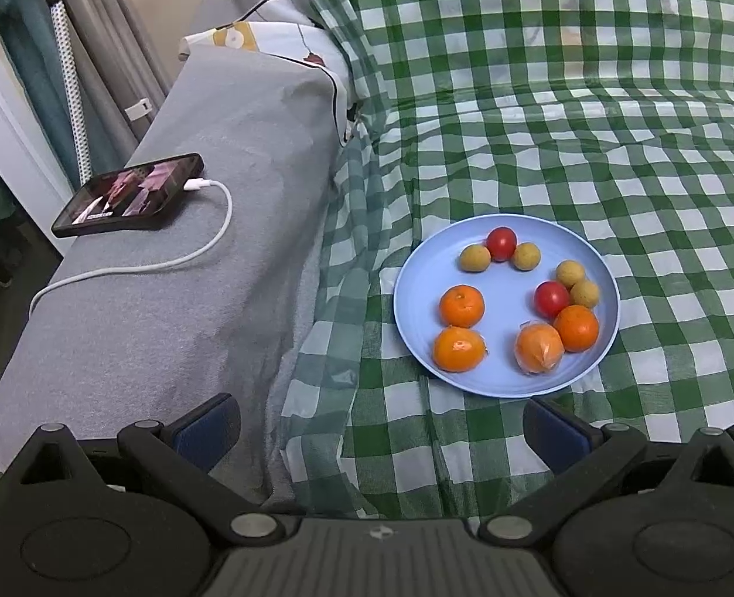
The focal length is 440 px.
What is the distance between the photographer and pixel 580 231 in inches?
16.03

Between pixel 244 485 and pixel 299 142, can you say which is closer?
pixel 244 485

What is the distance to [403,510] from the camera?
0.918ft

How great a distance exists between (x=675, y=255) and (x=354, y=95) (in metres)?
0.47

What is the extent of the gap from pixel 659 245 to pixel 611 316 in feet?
0.43

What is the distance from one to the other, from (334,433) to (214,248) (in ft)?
0.51

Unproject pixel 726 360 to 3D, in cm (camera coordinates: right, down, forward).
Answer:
(30.1, 5.4, 27.1)

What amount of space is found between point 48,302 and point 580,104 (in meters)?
0.65

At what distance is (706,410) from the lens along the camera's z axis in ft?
0.84

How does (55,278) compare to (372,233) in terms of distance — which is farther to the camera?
(372,233)

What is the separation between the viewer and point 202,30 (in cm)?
54.7

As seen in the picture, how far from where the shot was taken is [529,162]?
1.548 ft

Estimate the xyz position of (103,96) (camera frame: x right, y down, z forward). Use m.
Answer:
(-0.505, -0.379, 0.655)

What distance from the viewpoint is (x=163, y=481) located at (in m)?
0.07

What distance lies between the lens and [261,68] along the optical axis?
441 millimetres

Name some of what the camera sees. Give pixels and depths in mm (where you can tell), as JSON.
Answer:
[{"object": "phone", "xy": [130, 195], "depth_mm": 305}, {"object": "white charging cable", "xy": [184, 260]}, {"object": "grey covered armrest", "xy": [163, 312], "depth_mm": 260}, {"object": "checked cloth", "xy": [690, 195], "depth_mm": 394}, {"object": "light blue plate", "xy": [415, 307], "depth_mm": 374}]

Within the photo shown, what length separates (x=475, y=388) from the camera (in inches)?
12.41

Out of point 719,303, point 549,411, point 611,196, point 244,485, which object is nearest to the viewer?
point 549,411
